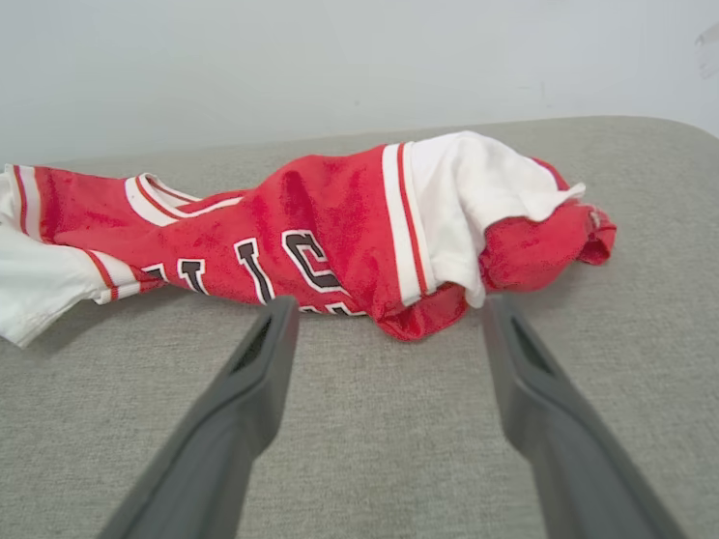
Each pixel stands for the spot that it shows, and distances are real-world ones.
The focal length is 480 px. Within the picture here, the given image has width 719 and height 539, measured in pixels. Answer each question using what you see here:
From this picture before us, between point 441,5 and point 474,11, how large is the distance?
3.8 centimetres

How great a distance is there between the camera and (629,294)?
0.254 m

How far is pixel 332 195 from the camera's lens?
248mm

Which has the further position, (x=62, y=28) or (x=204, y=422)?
(x=62, y=28)

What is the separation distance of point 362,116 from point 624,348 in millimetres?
457

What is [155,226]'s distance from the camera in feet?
0.981

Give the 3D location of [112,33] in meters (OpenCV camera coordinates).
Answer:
(-0.272, -0.261, 0.534)

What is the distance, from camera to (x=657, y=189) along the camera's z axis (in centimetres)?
33.1

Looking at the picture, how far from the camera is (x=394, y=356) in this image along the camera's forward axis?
231 millimetres

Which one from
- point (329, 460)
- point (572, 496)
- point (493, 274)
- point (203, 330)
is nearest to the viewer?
point (572, 496)

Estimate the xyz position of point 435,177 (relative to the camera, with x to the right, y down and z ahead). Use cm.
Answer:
(3.8, -4.7, 23.9)

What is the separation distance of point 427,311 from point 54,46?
556mm

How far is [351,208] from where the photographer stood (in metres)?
0.246

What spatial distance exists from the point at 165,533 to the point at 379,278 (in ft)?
0.573

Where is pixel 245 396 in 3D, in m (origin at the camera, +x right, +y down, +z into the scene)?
(-0.019, 0.022, 0.081)

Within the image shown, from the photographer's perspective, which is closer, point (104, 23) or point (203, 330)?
point (203, 330)

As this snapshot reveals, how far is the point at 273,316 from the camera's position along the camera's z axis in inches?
3.99

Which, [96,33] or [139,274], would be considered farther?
[96,33]

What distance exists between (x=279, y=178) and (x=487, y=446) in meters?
0.164

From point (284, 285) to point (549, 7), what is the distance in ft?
1.594

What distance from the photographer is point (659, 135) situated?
407 mm

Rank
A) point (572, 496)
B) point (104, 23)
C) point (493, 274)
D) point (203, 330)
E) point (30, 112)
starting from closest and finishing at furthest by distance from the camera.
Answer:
point (572, 496) → point (493, 274) → point (203, 330) → point (104, 23) → point (30, 112)

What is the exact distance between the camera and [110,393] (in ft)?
0.754
